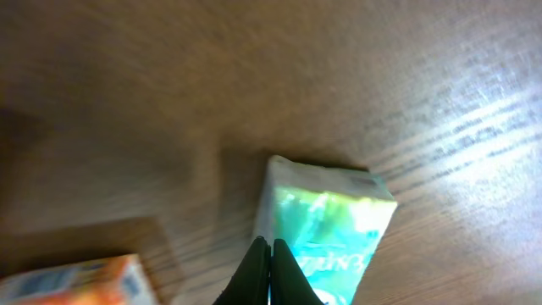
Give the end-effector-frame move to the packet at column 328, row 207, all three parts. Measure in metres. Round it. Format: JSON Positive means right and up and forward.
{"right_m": 0.02, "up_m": 0.01, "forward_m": 0.01}

